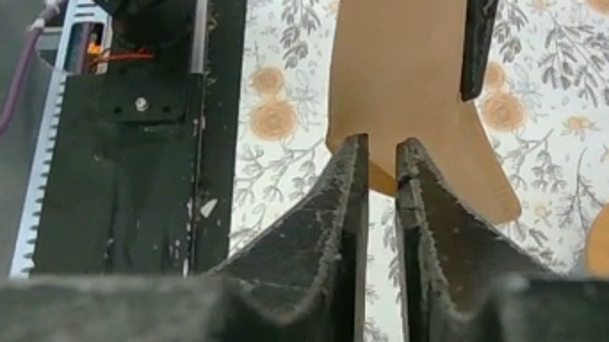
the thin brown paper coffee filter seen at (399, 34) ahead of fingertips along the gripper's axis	0.024 m
